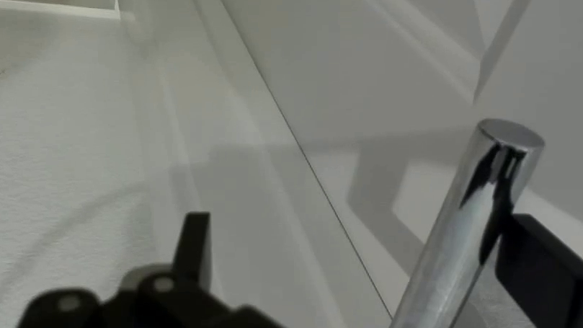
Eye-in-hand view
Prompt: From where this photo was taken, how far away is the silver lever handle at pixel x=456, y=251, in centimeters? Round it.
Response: Around 18 centimeters.

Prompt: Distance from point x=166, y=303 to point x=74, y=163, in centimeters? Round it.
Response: Best guess: 50 centimeters.

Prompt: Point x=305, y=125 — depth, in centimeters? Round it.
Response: Around 42 centimeters.

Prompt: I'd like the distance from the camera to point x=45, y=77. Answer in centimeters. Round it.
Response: It's 68 centimeters away.

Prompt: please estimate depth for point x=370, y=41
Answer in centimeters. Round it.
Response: It's about 35 centimeters away.

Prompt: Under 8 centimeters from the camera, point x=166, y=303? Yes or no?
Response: no

